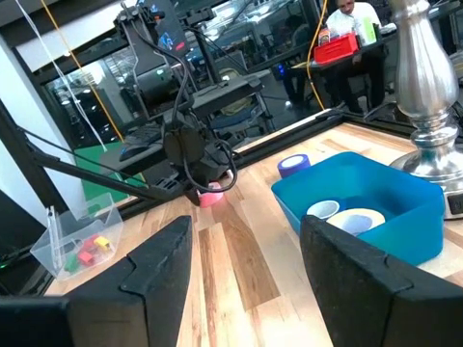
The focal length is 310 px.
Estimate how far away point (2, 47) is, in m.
2.77
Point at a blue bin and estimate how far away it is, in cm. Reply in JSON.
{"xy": [348, 178], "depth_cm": 45.3}
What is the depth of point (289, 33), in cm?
318.1
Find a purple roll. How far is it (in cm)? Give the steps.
Pixel: (295, 163)
Edge pixels: (279, 170), (308, 158)
Span in pixels = sqrt((308 - 279)^2 + (170 - 158)^2) = 31 px
Actual span: about 6.0 cm
Depth = focal length * actual span / span in pixels = 310 * 6.0 / 31 = 60.0 cm
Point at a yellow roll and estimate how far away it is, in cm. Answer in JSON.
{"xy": [355, 221], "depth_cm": 33.1}
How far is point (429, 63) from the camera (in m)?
0.32
